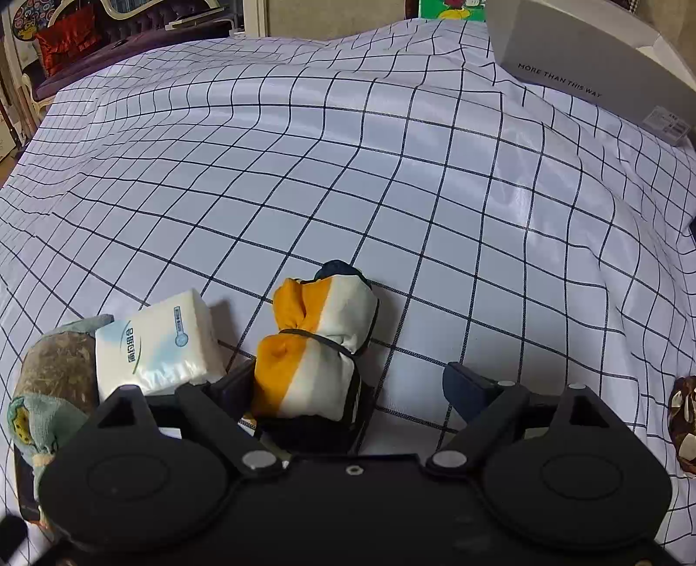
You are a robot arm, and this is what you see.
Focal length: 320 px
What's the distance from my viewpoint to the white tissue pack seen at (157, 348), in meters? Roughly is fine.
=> 0.14
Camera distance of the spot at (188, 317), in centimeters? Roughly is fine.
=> 15
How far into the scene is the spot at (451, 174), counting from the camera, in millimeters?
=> 256
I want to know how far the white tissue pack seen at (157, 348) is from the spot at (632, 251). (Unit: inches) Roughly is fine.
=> 14
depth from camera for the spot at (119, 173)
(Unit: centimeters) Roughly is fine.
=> 27
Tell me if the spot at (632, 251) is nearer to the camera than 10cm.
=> no
